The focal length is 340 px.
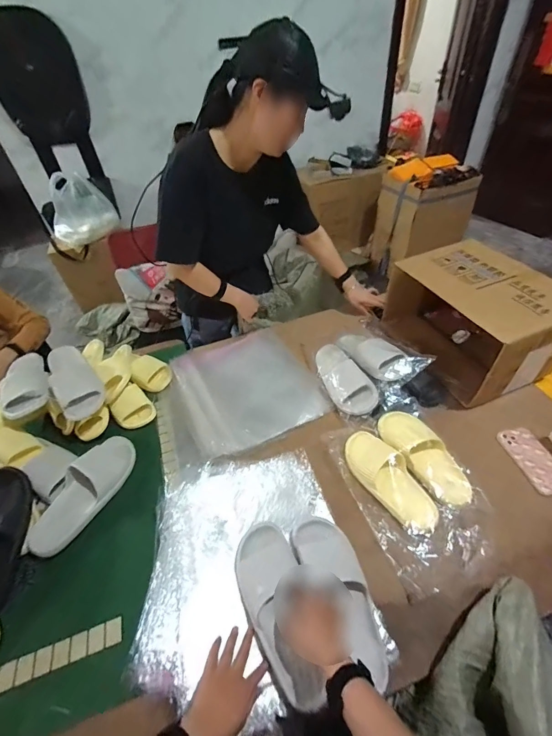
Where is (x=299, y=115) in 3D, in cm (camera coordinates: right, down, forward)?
(5.4, -57.2, 77.0)

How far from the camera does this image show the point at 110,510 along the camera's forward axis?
0.765 meters

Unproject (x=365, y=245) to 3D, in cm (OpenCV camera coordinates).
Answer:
(62.7, -86.4, 239.1)

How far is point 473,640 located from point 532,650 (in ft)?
0.253

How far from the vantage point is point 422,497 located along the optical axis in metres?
0.703

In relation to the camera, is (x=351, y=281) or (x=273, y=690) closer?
(x=273, y=690)

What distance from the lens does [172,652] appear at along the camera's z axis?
0.570 metres

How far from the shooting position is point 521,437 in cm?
78.3

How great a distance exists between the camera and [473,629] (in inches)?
21.03

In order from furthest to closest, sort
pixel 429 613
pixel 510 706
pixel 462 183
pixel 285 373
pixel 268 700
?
pixel 462 183
pixel 285 373
pixel 429 613
pixel 268 700
pixel 510 706

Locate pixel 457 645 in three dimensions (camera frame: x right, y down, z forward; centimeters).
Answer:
(28.6, 43.7, 53.5)

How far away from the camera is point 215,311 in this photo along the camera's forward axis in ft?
3.785

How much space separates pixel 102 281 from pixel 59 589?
6.260 feet

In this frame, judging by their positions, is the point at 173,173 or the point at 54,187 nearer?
the point at 173,173

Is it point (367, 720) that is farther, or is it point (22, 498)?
point (22, 498)

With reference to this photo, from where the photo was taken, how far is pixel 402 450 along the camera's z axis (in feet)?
2.468

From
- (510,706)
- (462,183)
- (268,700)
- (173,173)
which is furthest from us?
(462,183)

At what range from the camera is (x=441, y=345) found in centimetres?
105.8

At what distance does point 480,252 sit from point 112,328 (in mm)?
1975

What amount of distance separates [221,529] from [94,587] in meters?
0.261

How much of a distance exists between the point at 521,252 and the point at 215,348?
2.284 m

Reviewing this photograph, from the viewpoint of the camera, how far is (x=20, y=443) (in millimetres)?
832

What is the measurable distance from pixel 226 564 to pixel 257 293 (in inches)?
30.57
